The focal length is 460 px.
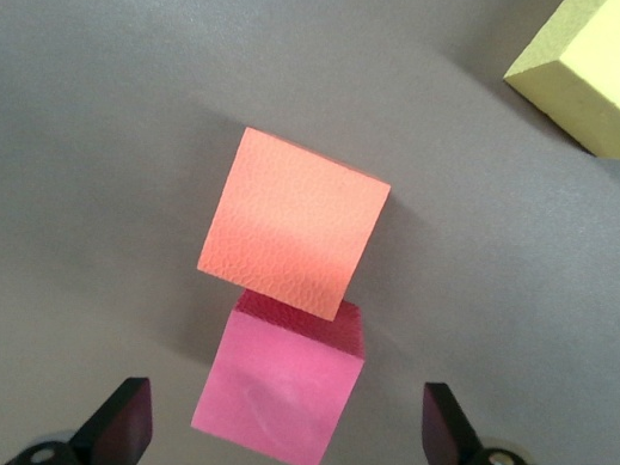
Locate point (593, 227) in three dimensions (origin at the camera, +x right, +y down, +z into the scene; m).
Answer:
(0.146, -0.002, 0.234)

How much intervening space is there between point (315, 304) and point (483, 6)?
0.529 ft

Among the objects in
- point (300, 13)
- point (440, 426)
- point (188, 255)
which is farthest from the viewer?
point (188, 255)

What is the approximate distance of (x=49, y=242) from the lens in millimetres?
252

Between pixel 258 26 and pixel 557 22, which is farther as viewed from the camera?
pixel 258 26

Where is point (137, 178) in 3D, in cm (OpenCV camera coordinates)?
(-9.0, -2.8, 24.3)

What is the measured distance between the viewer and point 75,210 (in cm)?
24.8

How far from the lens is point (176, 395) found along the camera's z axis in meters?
0.266

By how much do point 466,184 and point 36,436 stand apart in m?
0.286

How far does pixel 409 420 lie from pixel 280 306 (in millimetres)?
113

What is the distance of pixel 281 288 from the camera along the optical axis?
0.610 ft

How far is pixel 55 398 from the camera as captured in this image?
0.270 metres

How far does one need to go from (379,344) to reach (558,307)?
3.83 inches

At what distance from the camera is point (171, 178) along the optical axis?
0.793 feet

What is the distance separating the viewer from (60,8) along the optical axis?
228 millimetres

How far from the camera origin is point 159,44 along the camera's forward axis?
0.752ft

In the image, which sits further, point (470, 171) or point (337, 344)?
point (470, 171)

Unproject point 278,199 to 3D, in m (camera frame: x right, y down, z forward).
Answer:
(-0.012, -0.013, 0.180)

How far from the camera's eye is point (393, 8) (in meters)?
0.220

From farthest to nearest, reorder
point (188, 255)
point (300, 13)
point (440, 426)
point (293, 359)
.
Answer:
point (188, 255), point (300, 13), point (293, 359), point (440, 426)

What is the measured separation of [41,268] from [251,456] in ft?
0.524

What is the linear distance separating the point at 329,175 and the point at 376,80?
77 mm

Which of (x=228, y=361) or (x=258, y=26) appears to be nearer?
(x=228, y=361)
